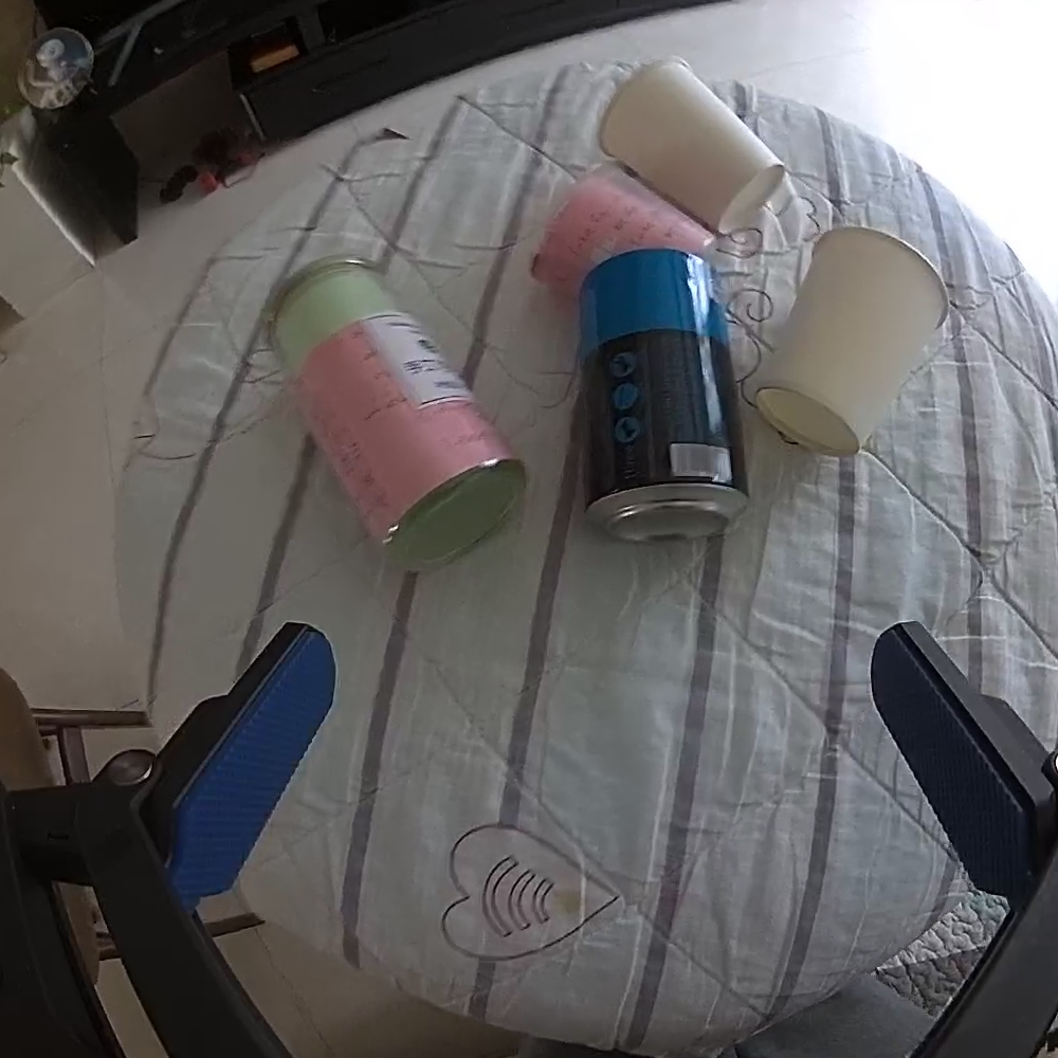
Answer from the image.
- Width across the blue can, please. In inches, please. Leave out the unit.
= 2.5
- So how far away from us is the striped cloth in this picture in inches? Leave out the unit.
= 9.3
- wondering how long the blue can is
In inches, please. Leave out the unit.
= 4.8
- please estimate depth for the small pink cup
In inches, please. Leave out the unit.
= 11.3
